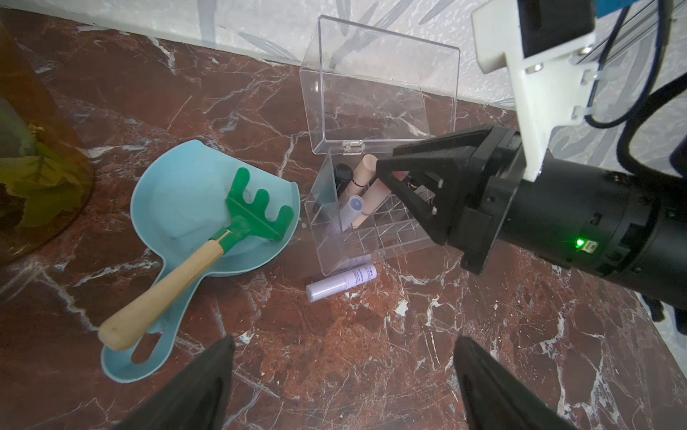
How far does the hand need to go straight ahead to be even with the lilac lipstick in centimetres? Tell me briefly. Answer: 13.6 cm more.
